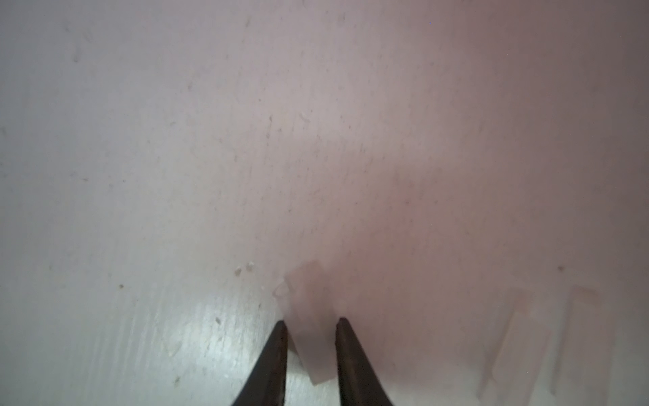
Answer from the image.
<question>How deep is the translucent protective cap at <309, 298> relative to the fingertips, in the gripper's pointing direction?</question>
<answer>Still 0.9 cm.</answer>
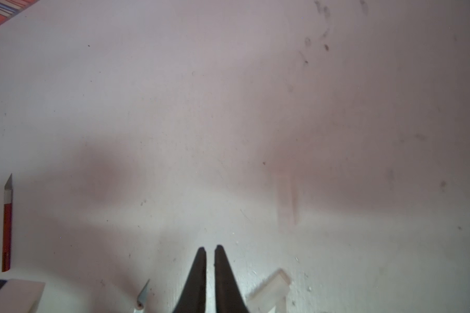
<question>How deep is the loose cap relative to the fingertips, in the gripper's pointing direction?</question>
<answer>Still 2.0 cm.</answer>
